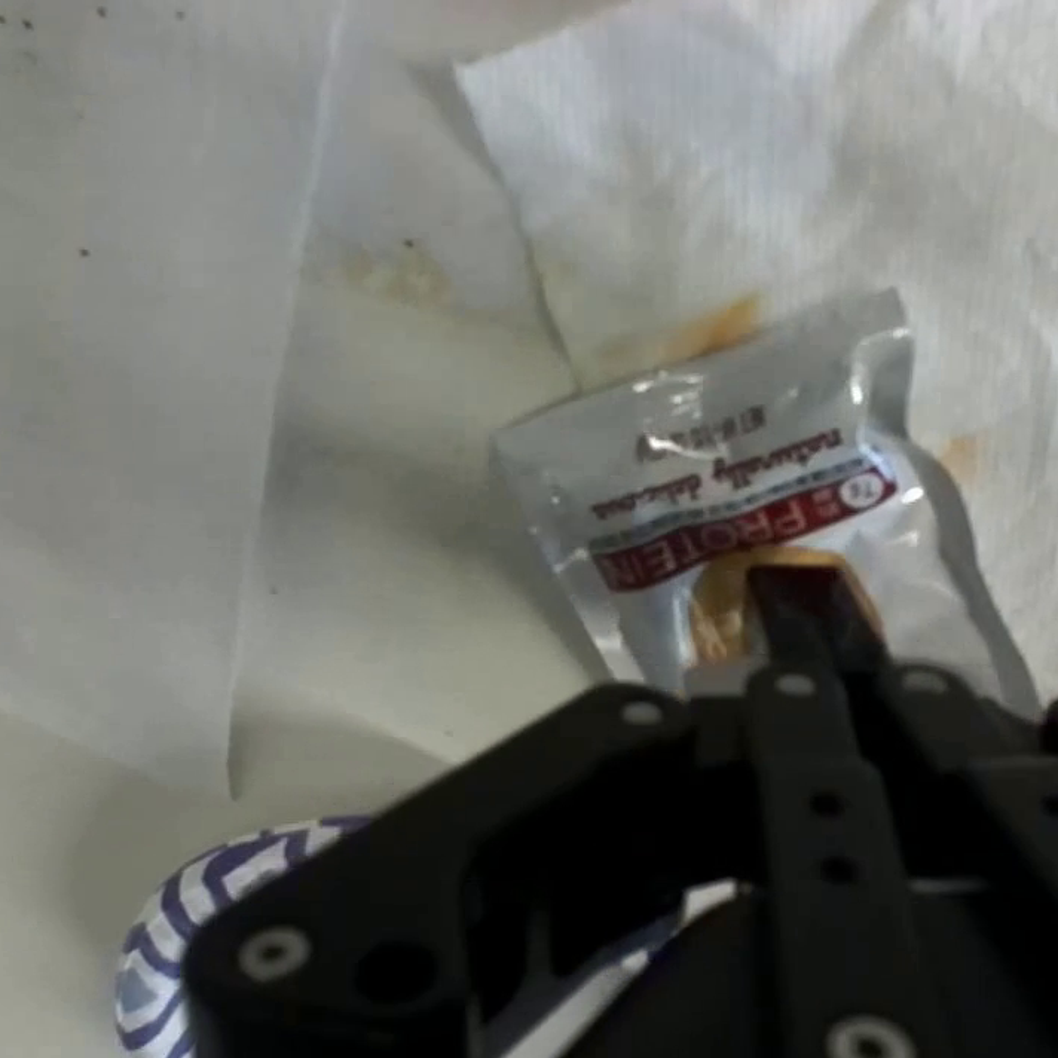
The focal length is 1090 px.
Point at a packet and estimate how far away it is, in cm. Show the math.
Position in the image: (725, 465)
Edge pixels: (586, 627), (957, 500)
Span in pixels = sqrt((957 - 586)^2 + (627 - 500)^2) = 392 px
Actual span: about 6.7 cm
Distance from the camera = focal length * actual span / span in pixels = 1090 * 6.7 / 392 = 18.6 cm
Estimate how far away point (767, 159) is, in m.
0.160
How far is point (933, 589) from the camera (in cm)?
18.7
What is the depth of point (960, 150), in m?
0.155
